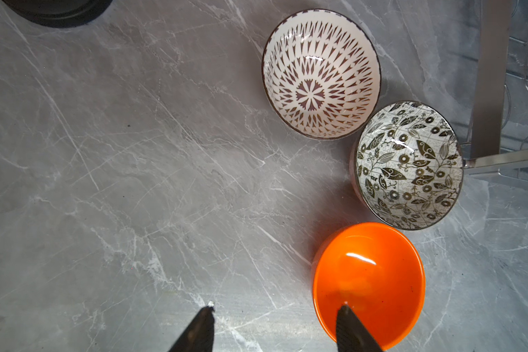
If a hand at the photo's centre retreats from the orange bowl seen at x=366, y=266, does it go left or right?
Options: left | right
left

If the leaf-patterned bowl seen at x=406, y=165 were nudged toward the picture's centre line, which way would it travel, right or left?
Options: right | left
left

